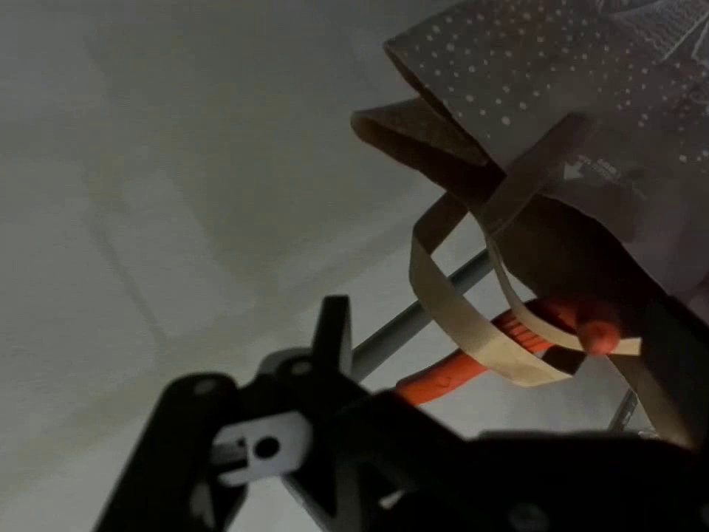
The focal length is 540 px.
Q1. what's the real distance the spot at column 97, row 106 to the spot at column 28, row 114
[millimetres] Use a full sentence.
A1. Taking depth into account, the spot at column 97, row 106 and the spot at column 28, row 114 are 63 millimetres apart.

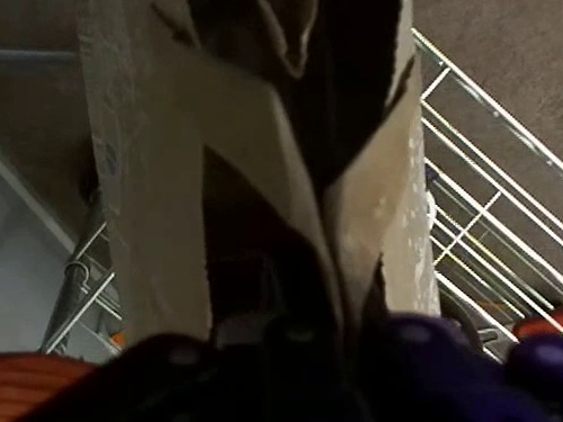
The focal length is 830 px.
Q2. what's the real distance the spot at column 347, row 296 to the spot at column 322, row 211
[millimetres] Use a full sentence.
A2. Taking depth into account, the spot at column 347, row 296 and the spot at column 322, row 211 are 16 millimetres apart.

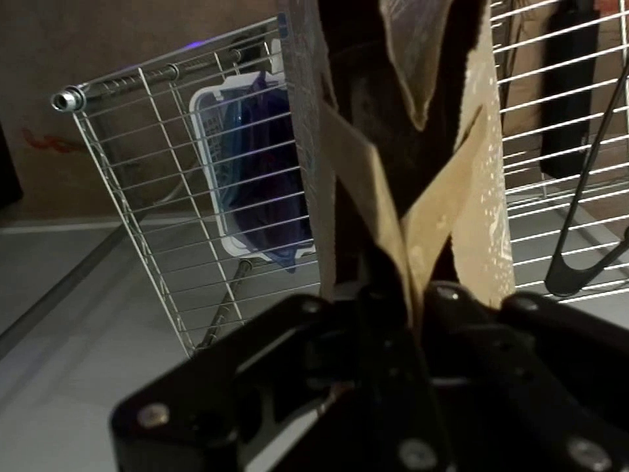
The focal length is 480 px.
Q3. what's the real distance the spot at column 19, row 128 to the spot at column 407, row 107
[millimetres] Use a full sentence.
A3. Taking depth into account, the spot at column 19, row 128 and the spot at column 407, row 107 are 1832 millimetres apart.

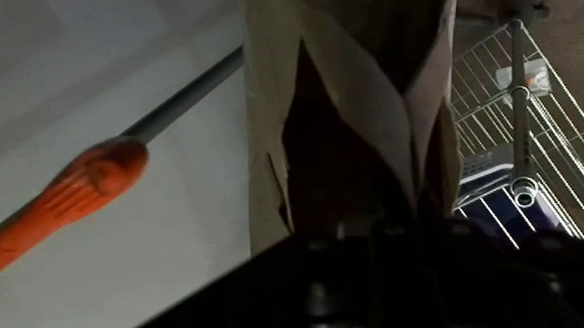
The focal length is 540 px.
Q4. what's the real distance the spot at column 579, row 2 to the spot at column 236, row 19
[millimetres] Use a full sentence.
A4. Taking depth into account, the spot at column 579, row 2 and the spot at column 236, row 19 are 905 millimetres apart.

